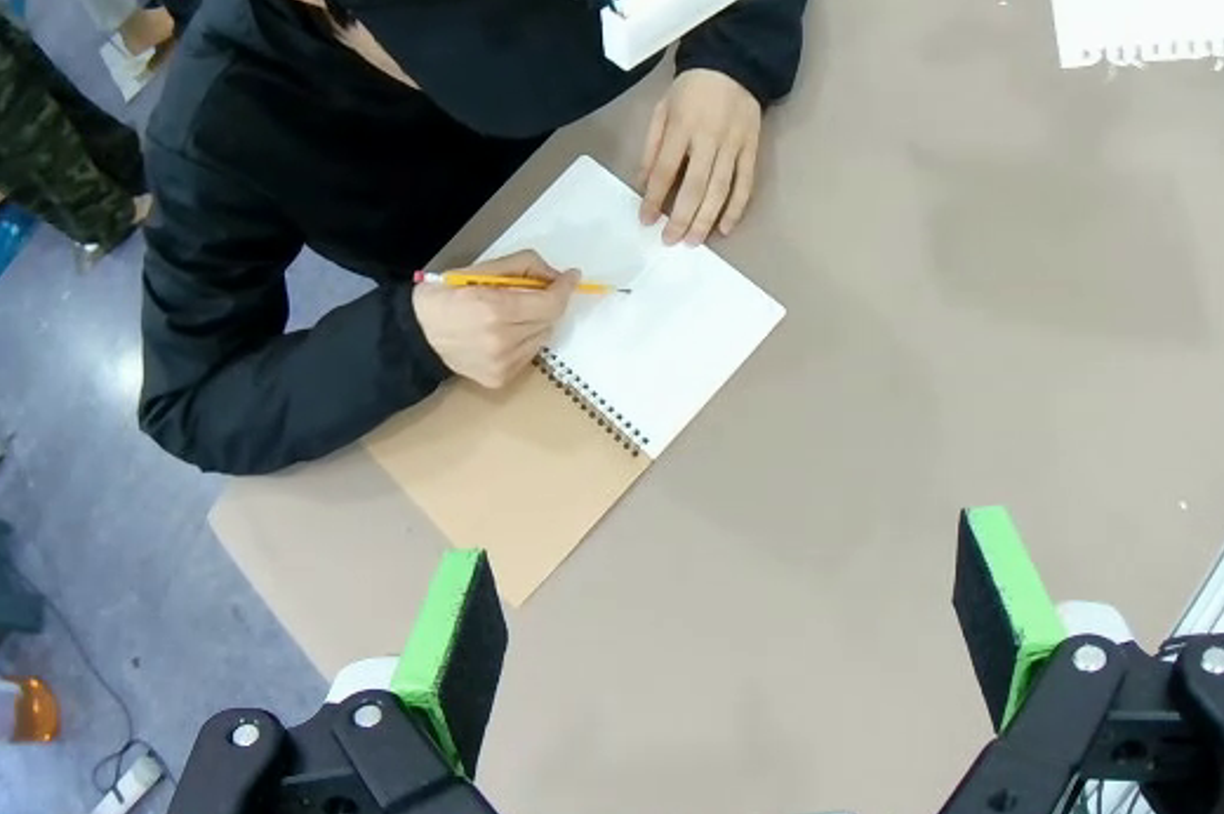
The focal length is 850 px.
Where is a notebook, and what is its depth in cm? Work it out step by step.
Position in the image: (516, 469)
Edges: (427, 513), (670, 247)
Size in pixels = sqrt((670 - 427)^2 + (513 - 247)^2) = 360 px
Real size ≈ 26.2 cm
Depth = focal length * real size / size in pixels = 850 * 26.2 / 360 = 61.9 cm
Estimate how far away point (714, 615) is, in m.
0.526
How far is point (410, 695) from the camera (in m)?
0.096
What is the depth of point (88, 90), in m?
2.082
